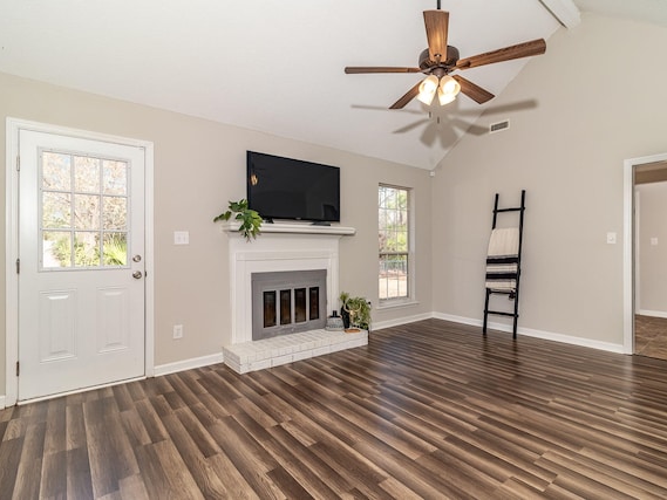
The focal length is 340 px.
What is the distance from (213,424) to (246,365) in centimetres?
94

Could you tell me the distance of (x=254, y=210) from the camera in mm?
3651

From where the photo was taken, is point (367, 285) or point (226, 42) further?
point (367, 285)

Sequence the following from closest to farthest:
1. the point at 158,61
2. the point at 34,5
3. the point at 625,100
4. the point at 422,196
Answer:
the point at 34,5 < the point at 158,61 < the point at 625,100 < the point at 422,196

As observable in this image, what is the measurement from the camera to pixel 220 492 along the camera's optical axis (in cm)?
163

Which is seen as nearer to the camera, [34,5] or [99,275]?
[34,5]

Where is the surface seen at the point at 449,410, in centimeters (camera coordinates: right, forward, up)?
(83, 236, -114)

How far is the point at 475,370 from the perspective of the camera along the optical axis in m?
3.10

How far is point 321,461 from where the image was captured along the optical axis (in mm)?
1831

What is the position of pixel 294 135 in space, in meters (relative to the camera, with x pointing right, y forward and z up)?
(-0.44, 3.98, 1.35)

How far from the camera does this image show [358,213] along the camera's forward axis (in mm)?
4641

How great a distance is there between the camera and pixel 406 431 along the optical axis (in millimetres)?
2101

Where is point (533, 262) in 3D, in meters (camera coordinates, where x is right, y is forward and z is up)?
(2.60, 4.26, -0.17)

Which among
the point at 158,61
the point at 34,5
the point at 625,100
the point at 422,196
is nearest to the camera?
the point at 34,5

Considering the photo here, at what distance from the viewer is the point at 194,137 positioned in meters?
3.37

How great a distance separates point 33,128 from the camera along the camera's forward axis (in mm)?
2703

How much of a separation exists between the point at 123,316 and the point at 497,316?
4.43m

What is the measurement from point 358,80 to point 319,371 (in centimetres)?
299

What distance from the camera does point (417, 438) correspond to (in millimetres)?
2016

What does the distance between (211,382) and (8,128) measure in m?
2.48

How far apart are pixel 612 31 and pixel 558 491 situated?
14.7 feet

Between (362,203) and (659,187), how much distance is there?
196 inches

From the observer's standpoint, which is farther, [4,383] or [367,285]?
[367,285]
